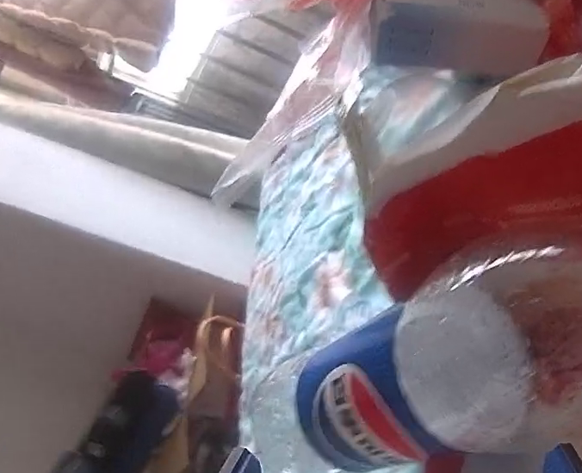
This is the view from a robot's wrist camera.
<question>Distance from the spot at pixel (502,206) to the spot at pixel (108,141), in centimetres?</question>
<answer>156.3 cm</answer>
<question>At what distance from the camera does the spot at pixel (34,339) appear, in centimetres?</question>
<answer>148.6 cm</answer>
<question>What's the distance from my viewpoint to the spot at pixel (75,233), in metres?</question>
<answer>1.340 m</answer>
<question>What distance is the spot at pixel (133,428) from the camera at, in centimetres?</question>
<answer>19.5 cm</answer>
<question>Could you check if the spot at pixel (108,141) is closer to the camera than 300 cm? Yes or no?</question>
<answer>yes</answer>
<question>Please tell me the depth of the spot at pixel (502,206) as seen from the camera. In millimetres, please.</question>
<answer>161 mm</answer>
